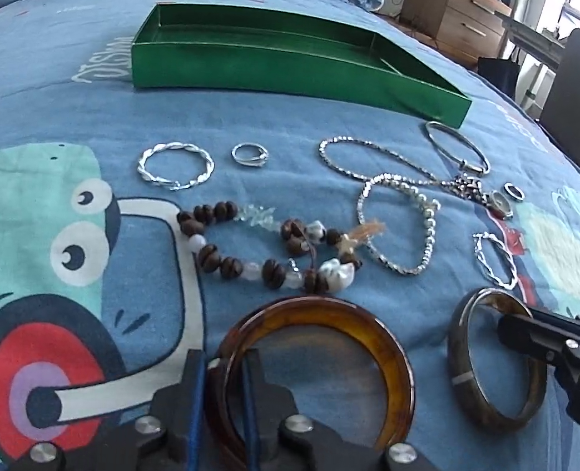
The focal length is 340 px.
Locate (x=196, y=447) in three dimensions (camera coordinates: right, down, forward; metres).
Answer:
(-0.021, 0.052, 0.070)

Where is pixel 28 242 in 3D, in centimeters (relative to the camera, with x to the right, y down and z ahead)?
(-11.5, 0.1, 12.0)

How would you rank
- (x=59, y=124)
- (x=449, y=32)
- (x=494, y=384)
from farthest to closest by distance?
(x=449, y=32) > (x=59, y=124) > (x=494, y=384)

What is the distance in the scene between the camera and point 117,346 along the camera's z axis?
10.5 centimetres

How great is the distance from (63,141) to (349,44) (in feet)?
1.318

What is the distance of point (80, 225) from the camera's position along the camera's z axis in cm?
13.3

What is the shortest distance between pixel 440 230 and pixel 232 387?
0.471ft

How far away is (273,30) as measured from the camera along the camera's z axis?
390mm

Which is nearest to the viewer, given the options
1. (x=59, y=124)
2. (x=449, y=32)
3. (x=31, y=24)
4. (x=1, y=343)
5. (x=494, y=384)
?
(x=1, y=343)

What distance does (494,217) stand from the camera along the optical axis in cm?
21.3

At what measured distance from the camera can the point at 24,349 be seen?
0.092 m

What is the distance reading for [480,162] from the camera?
26.9 cm

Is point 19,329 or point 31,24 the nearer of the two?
point 19,329

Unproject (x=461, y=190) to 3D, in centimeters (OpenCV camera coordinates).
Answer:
(12.1, -3.3, 21.7)

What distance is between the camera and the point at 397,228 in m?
0.177

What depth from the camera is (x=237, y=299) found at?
13.1 cm

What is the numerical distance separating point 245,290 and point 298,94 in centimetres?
17.8

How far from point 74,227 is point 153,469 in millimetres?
115

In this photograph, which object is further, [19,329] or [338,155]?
[338,155]

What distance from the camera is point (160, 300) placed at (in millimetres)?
122

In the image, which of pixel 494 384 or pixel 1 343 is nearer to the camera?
pixel 1 343

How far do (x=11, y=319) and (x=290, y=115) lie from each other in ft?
0.669

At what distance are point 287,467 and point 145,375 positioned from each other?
0.205ft
